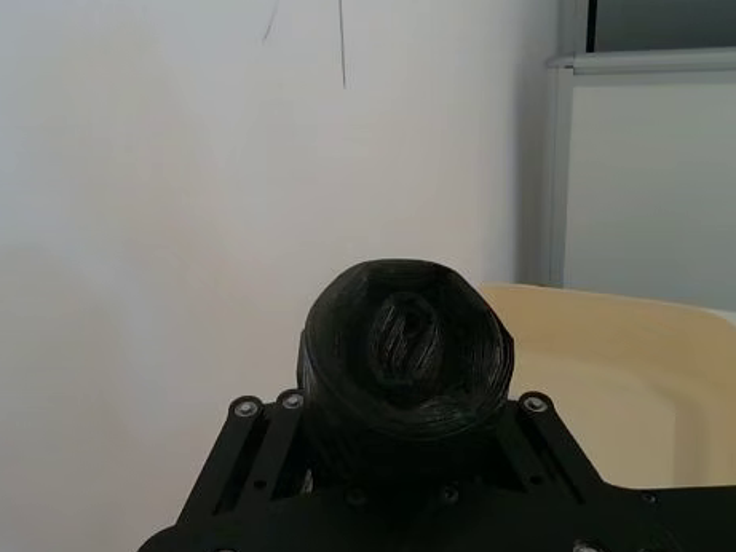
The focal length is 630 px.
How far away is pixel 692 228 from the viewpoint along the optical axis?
852 mm

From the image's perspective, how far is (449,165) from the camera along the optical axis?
62.7 centimetres

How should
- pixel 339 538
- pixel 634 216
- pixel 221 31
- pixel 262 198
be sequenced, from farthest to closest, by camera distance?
pixel 634 216, pixel 262 198, pixel 221 31, pixel 339 538

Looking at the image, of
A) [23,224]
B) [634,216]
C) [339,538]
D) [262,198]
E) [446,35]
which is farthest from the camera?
[634,216]

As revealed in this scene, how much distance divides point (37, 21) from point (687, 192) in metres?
0.824

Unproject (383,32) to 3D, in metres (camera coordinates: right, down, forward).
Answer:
(0.012, -0.180, 0.470)

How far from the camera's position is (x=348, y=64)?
0.427 m

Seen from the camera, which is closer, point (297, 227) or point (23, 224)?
point (23, 224)

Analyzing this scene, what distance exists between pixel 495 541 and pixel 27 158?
0.195 m

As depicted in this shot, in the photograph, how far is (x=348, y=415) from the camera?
12.9 centimetres

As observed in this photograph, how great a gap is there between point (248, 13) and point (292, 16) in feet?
0.144

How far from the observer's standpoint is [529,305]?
23.48 inches

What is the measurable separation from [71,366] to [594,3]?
3.431 ft

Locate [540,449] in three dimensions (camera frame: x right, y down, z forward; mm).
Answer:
(41, 42, 149)

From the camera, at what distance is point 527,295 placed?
59.4 cm

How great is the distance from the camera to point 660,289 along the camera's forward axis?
2.943 feet

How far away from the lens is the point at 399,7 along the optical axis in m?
0.491

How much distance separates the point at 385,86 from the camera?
48.2 centimetres

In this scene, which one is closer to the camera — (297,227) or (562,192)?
(297,227)

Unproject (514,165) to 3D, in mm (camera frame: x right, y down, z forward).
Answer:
(202, -152, 869)

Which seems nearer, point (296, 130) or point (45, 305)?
point (45, 305)

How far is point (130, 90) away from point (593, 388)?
46.3 centimetres

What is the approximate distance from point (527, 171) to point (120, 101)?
775 mm
